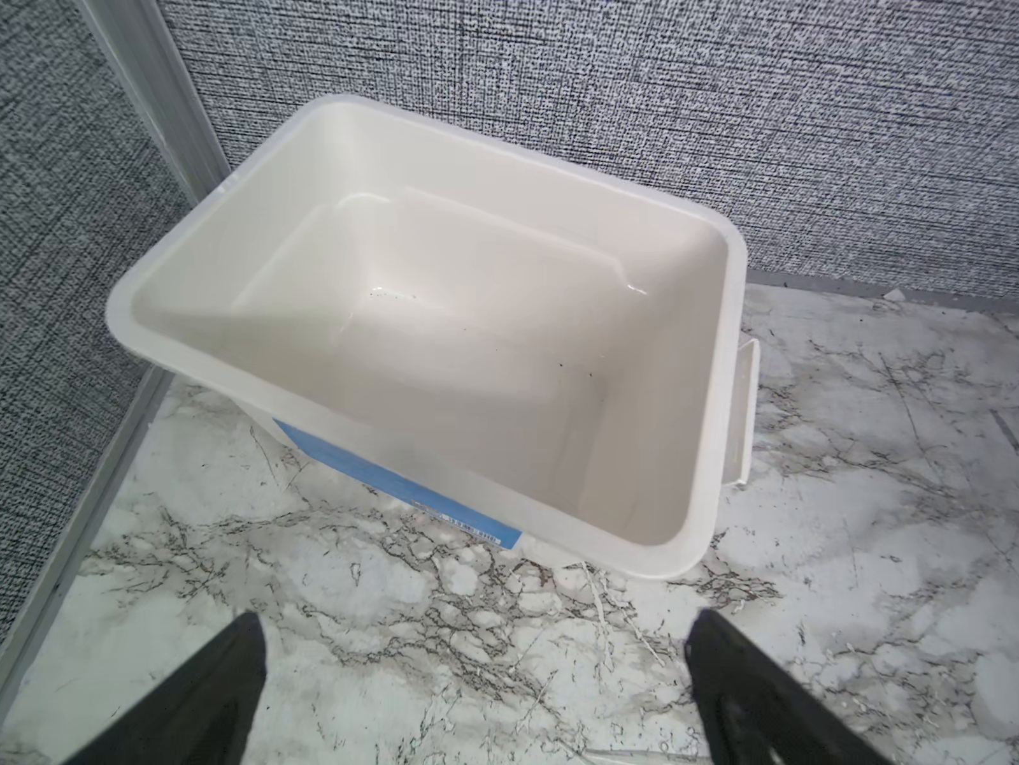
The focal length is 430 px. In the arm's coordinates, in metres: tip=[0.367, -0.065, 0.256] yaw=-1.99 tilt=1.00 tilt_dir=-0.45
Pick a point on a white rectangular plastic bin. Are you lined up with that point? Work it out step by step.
White rectangular plastic bin: pixel (733, 264)
Spot straight below the gripper: (450, 654)
Offset right in the image ≈ 0.169 m
Offset up in the image ≈ 0.193 m
Image right, in the arm's axes = (cos(yaw), sin(yaw)) = (cos(-1.99), sin(-1.99)) = (-0.407, -0.913)
Image up, in the arm's axes = (-sin(yaw), cos(yaw)) = (0.913, -0.407)
Move = offset right × image right + offset up × image up = 0.169 × (-0.407, -0.913) + 0.193 × (0.913, -0.407) = (0.107, -0.233) m
Goal = tip + move = (0.367, -0.065) + (0.107, -0.233) = (0.474, -0.298) m
Length of the move = √(0.107² + (-0.233)²) = 0.256 m
Lined up (within 0.02 m)? 0.256 ≥ 0.02, so no
